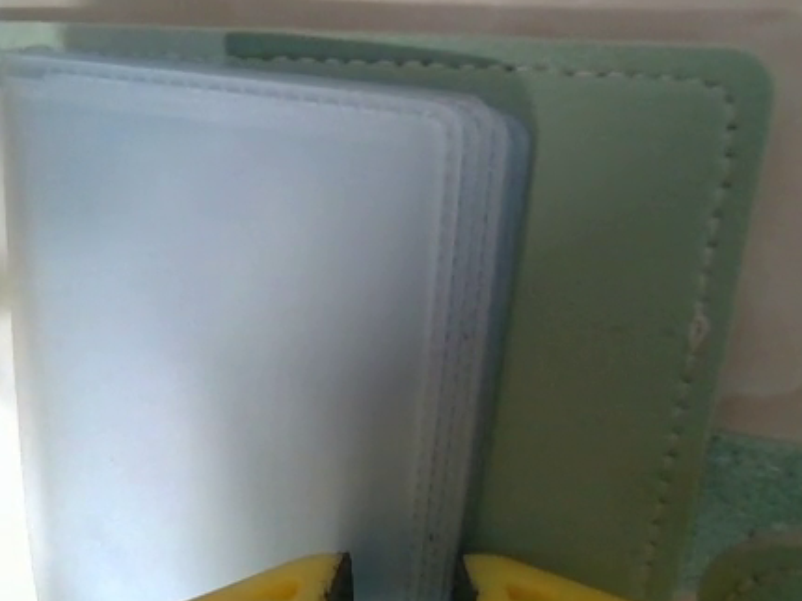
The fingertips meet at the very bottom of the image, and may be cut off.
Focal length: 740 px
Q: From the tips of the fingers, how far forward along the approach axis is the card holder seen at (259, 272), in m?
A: 0.010
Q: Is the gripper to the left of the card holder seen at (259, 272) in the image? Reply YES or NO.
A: NO
